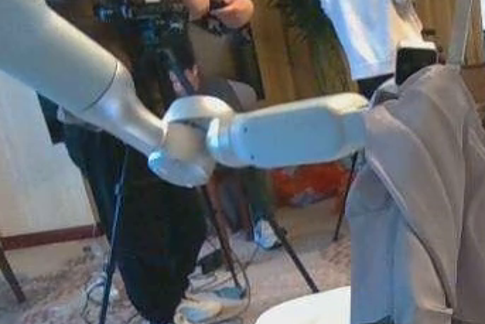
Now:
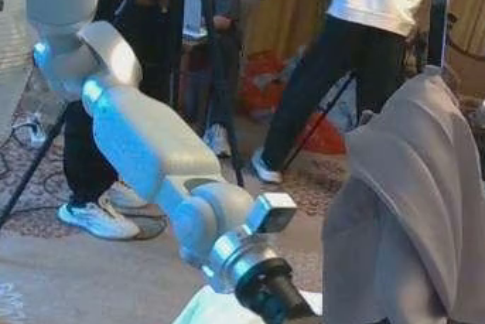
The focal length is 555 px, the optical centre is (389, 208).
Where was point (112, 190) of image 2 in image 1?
[184, 307]
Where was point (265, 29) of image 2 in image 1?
hidden
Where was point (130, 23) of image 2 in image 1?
hidden
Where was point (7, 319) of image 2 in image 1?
out of view
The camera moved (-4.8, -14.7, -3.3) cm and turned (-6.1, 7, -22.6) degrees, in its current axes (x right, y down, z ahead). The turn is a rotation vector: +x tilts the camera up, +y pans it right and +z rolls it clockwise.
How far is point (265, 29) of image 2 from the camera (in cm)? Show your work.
Same point in image 1: hidden, so can't triangulate
Estimated depth ≈ 460.2 cm
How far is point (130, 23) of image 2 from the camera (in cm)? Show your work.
Same point in image 1: hidden, so can't triangulate
Estimated depth ≈ 169.7 cm
